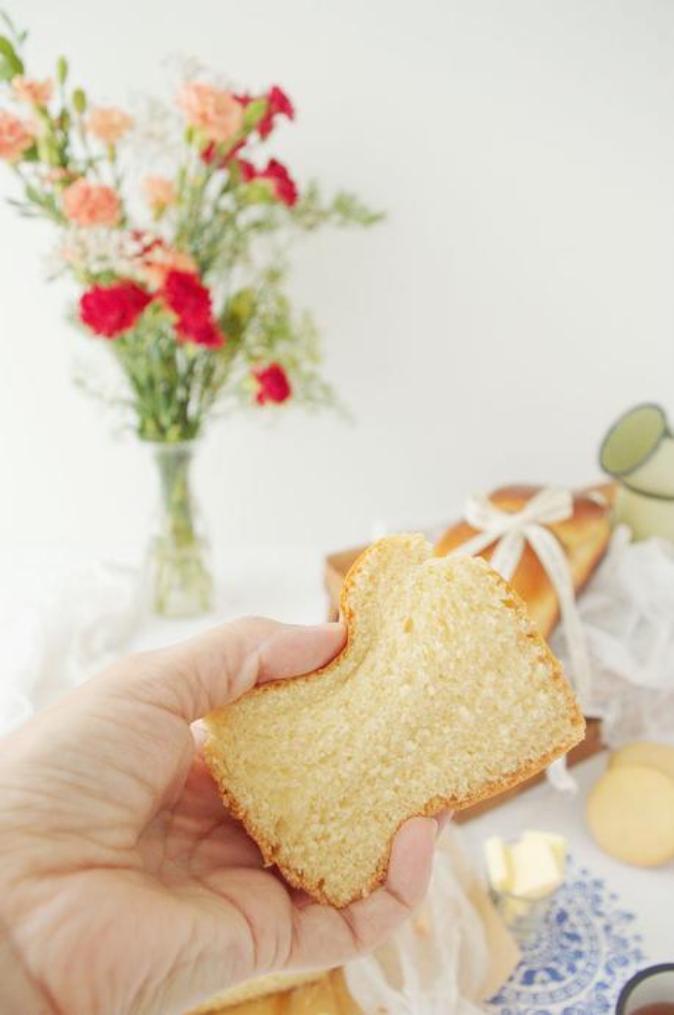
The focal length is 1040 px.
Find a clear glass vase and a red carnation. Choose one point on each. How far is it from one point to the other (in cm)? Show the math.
Clear glass vase: at (178, 539), depth ≈ 104.7 cm
Red carnation: at (191, 309), depth ≈ 84.4 cm
Difference across the image ≈ 19.9 cm
Depth difference = 104.7 - 84.4 = 20.3 cm
Total distance = √(difference across the image² + depth difference²) = √(19.9² + 20.3²) = 28.4 cm
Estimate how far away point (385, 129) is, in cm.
103.7
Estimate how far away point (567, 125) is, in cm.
105.9
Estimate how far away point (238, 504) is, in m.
1.193
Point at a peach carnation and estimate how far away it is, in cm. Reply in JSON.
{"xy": [210, 110], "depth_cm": 83.5}
